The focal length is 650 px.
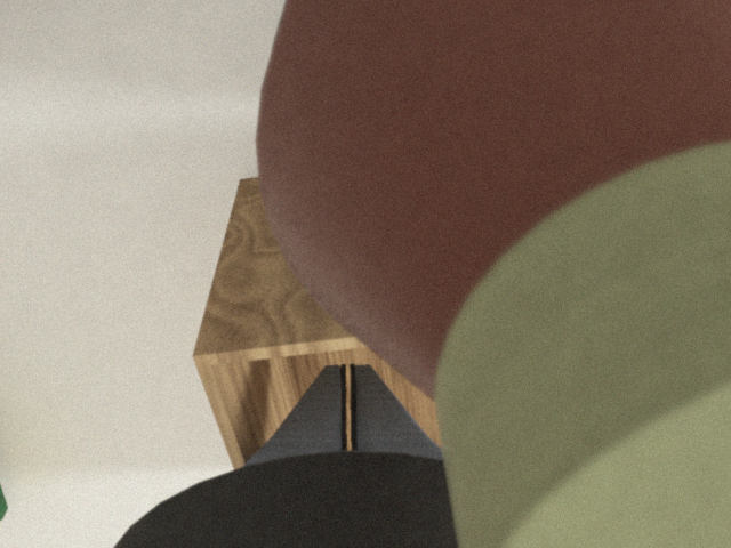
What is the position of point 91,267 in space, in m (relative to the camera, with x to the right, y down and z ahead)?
(-0.077, -0.002, 0.181)

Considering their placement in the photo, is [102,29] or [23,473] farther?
[23,473]

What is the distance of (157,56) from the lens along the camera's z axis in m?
0.15

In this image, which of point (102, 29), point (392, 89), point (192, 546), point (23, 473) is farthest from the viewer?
point (23, 473)

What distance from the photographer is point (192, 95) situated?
6.08 inches

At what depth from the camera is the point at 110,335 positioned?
19.5cm

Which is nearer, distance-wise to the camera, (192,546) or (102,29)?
(192,546)

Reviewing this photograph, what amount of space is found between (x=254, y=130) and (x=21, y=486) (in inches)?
6.51

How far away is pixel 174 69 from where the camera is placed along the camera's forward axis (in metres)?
0.15

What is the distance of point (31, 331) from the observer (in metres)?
0.19

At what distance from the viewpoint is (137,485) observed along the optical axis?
0.23 meters

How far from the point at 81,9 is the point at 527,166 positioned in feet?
0.46

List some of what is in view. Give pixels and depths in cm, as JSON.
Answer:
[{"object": "bottle", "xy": [619, 299], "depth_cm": 2.5}]

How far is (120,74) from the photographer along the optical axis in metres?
0.15

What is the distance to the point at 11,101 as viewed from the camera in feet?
0.50

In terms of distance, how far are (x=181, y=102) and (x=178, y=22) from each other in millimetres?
19

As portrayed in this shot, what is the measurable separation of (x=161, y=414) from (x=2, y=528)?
0.09m

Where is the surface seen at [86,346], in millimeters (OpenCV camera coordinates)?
(-86, 22, 197)
